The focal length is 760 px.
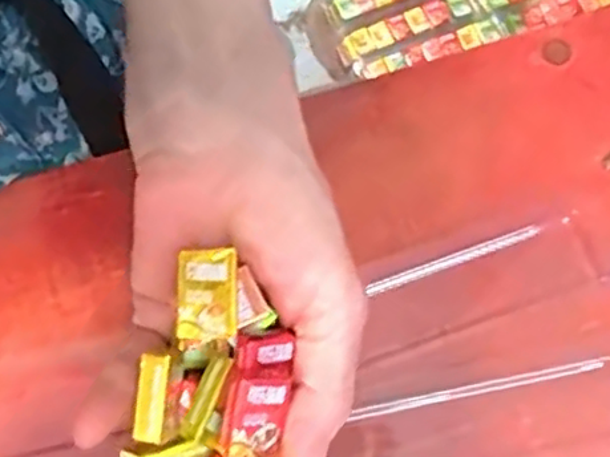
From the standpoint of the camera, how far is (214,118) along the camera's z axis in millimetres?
225

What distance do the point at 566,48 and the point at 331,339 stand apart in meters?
0.188

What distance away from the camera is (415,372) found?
29.7cm

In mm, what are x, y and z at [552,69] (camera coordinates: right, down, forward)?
(107, -69, 328)

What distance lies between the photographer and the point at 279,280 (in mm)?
223

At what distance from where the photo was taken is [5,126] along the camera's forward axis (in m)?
0.308

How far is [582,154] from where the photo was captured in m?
0.320

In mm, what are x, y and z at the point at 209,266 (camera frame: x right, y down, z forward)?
(-27, 11, 217)

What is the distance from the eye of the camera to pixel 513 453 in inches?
11.33

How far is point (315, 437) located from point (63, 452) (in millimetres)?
120

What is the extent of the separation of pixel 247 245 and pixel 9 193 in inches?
5.97

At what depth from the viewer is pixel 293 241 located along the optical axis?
0.730 feet

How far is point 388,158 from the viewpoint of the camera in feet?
1.053

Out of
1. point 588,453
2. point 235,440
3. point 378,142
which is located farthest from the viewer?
point 378,142

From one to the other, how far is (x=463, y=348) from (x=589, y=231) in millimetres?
71

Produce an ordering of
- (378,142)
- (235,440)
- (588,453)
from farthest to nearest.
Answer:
1. (378,142)
2. (588,453)
3. (235,440)

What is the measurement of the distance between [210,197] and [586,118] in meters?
0.181

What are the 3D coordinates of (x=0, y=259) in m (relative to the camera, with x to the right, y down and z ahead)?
(-0.126, 0.013, 0.320)

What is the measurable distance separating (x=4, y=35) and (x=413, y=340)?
0.692 ft

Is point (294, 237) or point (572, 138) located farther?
point (572, 138)

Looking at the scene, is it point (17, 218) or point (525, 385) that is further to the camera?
point (17, 218)

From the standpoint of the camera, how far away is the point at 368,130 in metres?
0.321

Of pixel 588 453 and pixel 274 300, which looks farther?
pixel 588 453
